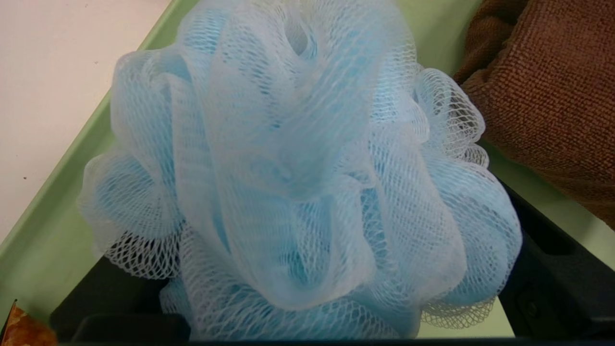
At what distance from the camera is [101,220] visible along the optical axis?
0.069 meters

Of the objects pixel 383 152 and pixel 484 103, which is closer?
pixel 383 152

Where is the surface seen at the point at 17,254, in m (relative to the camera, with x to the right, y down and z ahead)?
(-0.137, 0.038, 0.145)

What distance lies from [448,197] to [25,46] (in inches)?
8.06

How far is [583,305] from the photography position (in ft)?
0.206

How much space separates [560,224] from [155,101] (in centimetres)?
18.7

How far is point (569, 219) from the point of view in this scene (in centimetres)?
15.4

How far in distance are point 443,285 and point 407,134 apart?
32 mm

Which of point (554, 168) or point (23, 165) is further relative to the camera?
point (23, 165)

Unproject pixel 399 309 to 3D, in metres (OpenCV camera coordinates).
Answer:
(0.019, 0.027, 0.062)

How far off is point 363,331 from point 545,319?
4.5 cm

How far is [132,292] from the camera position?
2.57 inches

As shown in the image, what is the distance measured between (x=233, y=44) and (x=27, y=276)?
0.162 m

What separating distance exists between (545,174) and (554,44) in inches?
1.98

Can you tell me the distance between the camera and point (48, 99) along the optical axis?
0.152 m

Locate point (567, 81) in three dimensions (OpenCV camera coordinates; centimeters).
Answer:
(7.8, -2.8, 9.1)

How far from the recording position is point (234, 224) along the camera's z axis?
5.9 centimetres

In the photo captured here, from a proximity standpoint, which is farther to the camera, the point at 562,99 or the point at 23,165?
the point at 23,165

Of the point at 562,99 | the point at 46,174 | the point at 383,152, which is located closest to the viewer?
the point at 383,152

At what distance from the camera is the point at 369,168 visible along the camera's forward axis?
62 mm

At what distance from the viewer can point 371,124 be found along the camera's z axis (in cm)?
6.4

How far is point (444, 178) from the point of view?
0.219ft

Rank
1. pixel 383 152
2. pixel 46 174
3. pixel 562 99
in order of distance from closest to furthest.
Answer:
pixel 383 152
pixel 562 99
pixel 46 174
